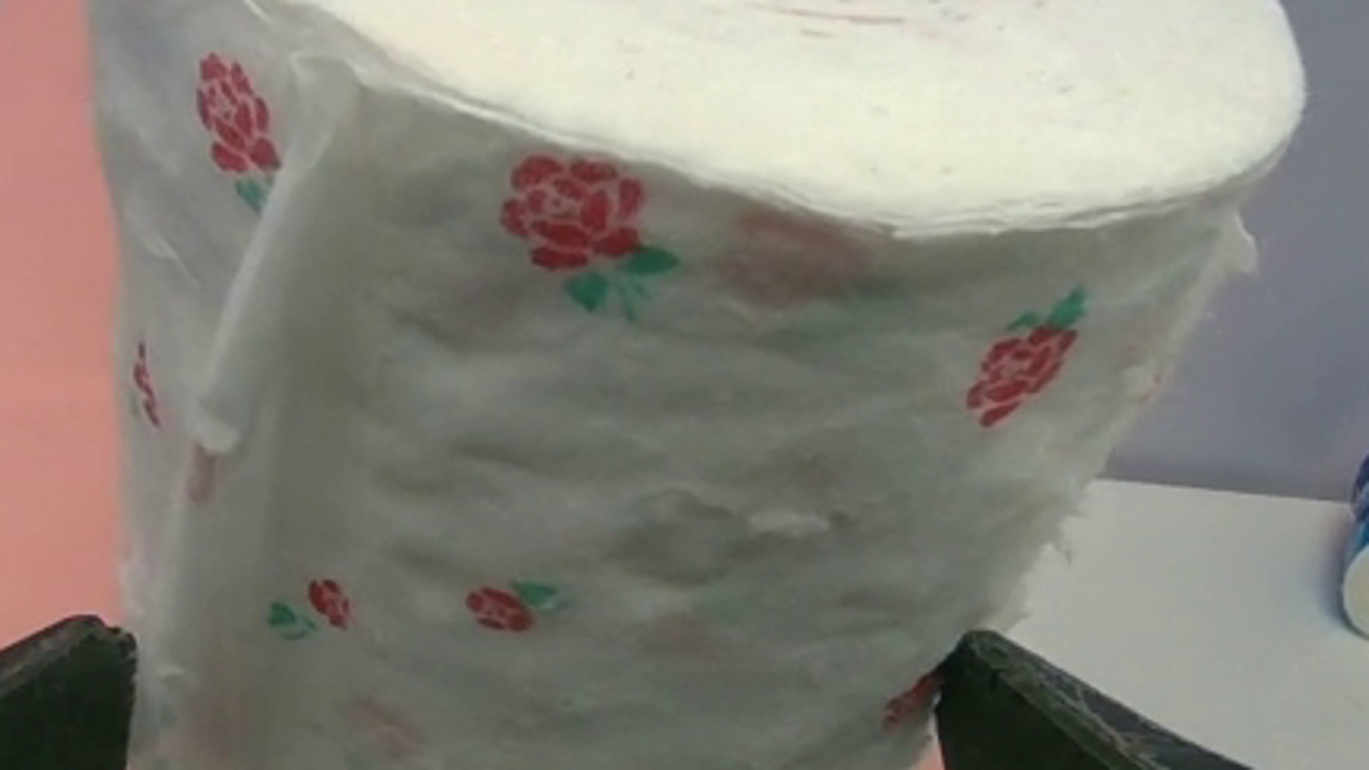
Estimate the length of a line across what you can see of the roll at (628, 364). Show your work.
Actual size ~ 9.0 cm
Endpoints: (125, 364), (1170, 364)
Size in pixels = 1170 - 125 = 1045 px
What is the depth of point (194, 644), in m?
0.128
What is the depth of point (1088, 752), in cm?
10.6
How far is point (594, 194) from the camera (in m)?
0.084
